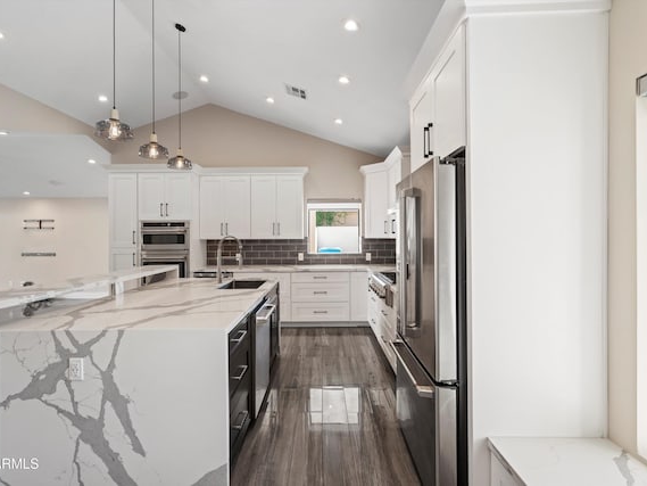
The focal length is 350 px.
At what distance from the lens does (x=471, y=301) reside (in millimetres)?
1465

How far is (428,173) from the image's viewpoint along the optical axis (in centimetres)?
159

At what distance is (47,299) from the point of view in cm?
208

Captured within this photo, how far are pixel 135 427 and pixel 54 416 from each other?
38 centimetres

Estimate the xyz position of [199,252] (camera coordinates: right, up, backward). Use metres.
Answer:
(-1.92, -0.14, -5.41)

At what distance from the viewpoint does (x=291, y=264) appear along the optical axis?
18.9 feet

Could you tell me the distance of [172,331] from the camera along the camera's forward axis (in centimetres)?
166

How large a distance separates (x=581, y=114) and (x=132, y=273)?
2.99 meters

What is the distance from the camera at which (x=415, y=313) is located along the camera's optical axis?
1.81 m

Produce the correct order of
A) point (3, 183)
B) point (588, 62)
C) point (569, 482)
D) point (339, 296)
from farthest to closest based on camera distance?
point (3, 183) → point (339, 296) → point (588, 62) → point (569, 482)

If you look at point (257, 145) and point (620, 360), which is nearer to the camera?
point (620, 360)

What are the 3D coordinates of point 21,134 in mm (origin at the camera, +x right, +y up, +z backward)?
(-4252, 1518, -4900)

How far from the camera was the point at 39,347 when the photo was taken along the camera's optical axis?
63.9 inches

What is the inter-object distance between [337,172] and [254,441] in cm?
433

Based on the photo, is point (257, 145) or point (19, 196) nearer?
point (257, 145)

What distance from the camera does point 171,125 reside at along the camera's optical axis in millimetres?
5808

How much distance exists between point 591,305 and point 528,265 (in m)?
0.30

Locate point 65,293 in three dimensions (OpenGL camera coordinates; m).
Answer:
(-1.48, -0.29, -2.00)

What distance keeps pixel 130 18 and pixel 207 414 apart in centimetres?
387

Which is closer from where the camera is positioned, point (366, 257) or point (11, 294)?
point (11, 294)

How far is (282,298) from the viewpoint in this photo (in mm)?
5167

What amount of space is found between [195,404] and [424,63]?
2.11m

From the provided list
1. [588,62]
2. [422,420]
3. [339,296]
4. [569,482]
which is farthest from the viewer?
[339,296]
